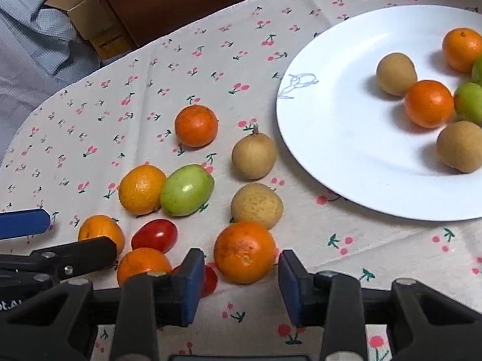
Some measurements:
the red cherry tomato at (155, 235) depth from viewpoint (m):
0.21
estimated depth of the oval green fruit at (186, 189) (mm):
221
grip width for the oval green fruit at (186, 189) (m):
0.04
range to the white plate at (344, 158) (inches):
8
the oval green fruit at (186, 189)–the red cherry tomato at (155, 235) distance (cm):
3
